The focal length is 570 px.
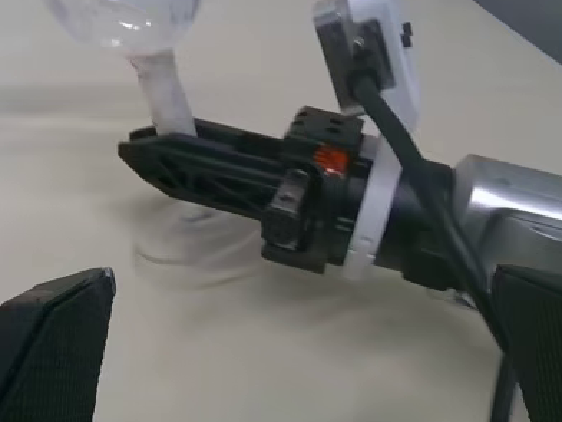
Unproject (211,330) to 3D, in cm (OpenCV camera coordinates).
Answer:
(-3.0, 5.2, 24.2)

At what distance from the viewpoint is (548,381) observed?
8.6 centimetres

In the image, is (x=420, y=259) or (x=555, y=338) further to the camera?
(x=420, y=259)

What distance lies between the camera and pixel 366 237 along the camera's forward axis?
21.5 cm

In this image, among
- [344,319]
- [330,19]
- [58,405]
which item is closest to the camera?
[58,405]

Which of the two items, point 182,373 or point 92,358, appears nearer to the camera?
point 92,358

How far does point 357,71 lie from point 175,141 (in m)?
0.080

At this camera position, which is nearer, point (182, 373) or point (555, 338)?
point (555, 338)

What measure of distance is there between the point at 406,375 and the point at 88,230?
0.161m

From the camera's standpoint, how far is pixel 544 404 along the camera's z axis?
0.086 metres

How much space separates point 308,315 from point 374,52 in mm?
126

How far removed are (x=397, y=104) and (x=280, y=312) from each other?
0.358 feet

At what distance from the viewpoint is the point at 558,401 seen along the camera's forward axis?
0.083 meters

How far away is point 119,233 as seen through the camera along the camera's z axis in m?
0.268

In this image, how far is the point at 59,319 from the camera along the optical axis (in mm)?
76

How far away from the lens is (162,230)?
278 millimetres

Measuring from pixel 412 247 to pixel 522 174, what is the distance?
0.160 ft

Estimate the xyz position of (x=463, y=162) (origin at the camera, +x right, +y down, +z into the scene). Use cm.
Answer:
(7.0, -1.8, 22.1)

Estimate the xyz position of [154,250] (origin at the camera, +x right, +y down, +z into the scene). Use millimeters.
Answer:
(-60, 19, 267)

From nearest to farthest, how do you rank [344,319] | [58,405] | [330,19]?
[58,405]
[330,19]
[344,319]

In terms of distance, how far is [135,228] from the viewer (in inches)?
10.76

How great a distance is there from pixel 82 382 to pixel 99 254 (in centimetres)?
17.9

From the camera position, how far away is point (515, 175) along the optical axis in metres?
0.213
